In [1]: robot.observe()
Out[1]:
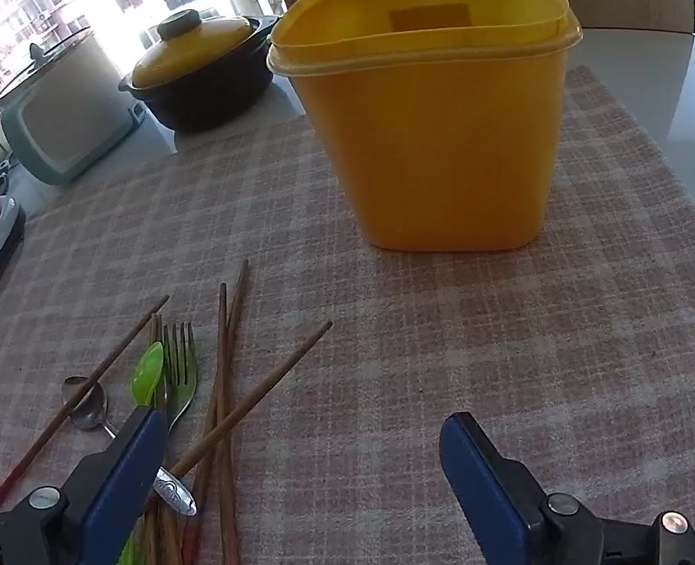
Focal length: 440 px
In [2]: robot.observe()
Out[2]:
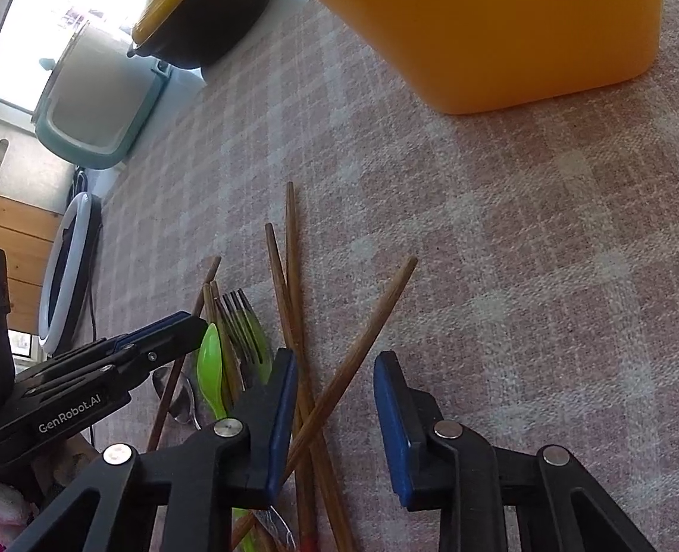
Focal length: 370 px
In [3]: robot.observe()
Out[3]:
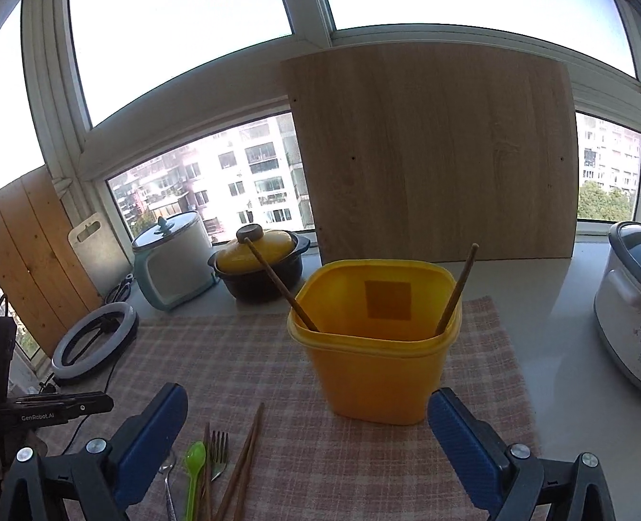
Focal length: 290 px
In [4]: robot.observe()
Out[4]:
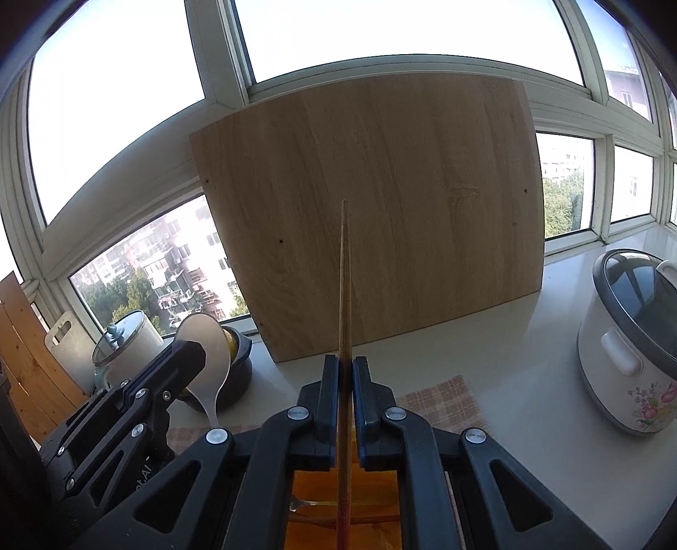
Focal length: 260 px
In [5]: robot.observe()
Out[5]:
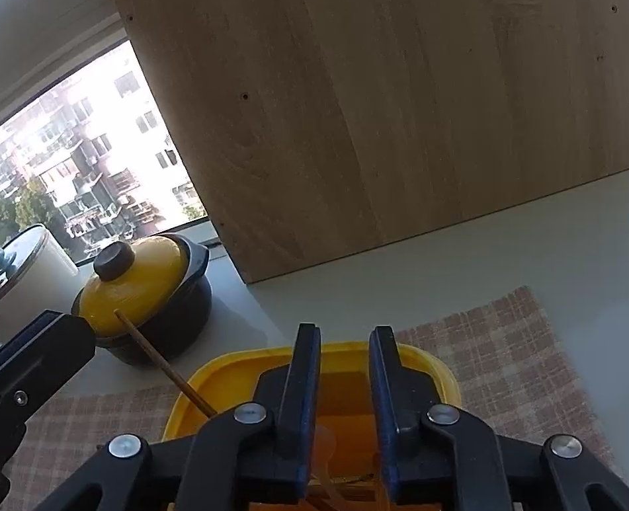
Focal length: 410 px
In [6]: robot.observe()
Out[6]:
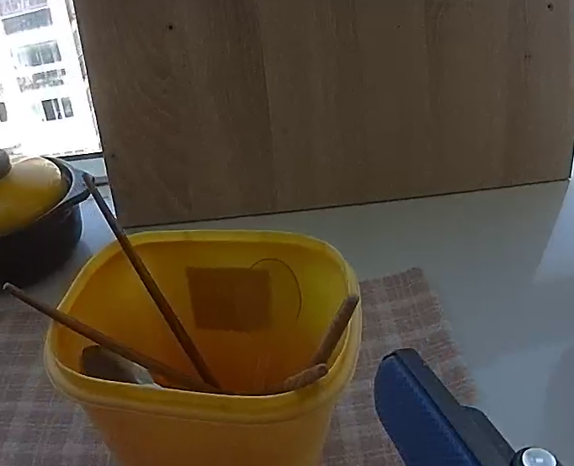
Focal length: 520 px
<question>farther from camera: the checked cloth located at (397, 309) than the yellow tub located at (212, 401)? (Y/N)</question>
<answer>Y</answer>
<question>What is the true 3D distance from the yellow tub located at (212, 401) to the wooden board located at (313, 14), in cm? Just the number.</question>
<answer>38.5</answer>
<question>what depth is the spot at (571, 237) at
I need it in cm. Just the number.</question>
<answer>49.8</answer>
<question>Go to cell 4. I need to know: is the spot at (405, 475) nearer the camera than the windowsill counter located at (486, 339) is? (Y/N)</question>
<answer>Y</answer>
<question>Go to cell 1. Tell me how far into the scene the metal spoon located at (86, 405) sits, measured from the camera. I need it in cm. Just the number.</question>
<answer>24.9</answer>
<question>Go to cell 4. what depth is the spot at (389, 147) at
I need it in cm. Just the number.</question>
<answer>31.1</answer>
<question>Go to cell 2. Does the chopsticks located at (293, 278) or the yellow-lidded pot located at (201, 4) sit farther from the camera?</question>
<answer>yellow-lidded pot</answer>
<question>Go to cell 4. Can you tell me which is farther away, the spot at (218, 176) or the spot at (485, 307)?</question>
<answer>spot at (485, 307)</answer>
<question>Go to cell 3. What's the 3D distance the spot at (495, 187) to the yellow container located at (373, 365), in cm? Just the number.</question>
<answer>42.6</answer>
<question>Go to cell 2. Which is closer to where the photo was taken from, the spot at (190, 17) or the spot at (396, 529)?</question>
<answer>spot at (396, 529)</answer>
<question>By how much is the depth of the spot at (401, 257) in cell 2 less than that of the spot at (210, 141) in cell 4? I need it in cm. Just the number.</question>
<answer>14.4</answer>
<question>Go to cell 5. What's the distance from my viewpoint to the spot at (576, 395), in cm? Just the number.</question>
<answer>24.7</answer>
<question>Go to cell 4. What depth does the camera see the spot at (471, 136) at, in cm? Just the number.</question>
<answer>30.2</answer>
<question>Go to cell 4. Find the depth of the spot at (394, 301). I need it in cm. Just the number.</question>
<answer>41.2</answer>
